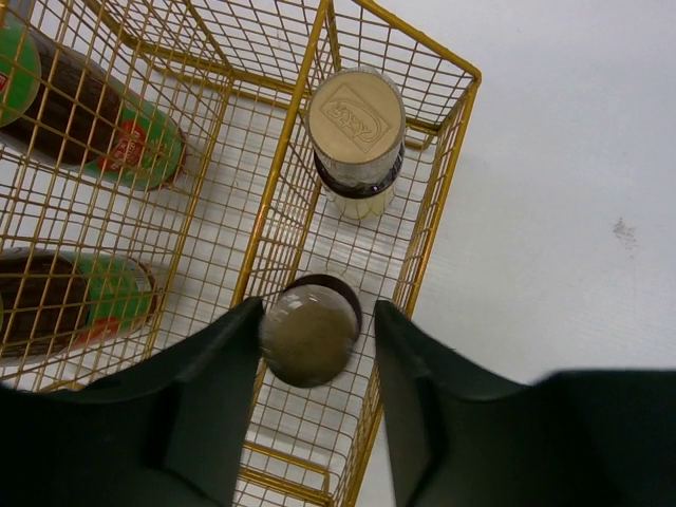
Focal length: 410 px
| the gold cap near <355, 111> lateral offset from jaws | 1 centimeter to the right |
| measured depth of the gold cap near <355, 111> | 12 centimeters |
